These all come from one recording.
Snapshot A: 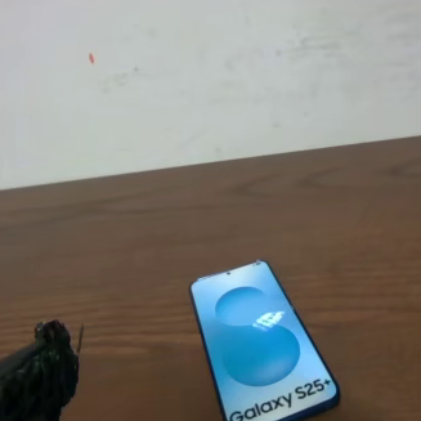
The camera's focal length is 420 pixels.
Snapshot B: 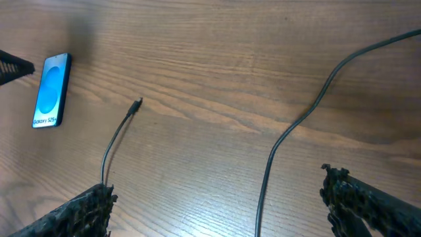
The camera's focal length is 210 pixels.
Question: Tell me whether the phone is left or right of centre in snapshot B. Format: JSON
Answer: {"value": "left"}

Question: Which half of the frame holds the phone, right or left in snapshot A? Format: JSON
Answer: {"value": "right"}

